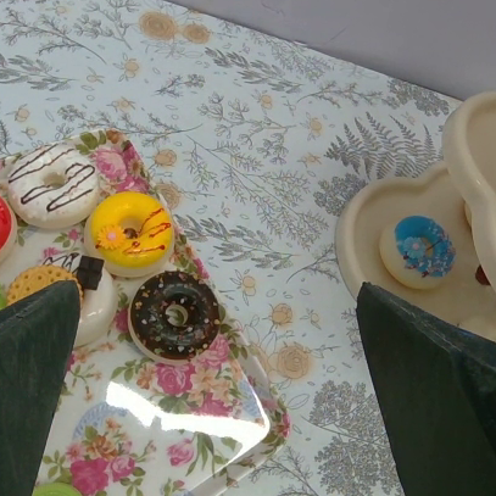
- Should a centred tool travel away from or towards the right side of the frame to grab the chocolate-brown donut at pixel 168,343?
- Away from.
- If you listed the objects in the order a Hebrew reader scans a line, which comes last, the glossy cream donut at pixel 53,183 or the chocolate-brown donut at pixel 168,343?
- The glossy cream donut.
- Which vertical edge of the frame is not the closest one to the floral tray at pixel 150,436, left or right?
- Right.
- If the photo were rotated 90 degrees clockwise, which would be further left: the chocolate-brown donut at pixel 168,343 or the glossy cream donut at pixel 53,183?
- The chocolate-brown donut.
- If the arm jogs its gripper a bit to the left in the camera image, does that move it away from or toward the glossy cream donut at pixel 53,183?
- Toward.
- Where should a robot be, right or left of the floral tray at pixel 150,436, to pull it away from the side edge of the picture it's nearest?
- Right.
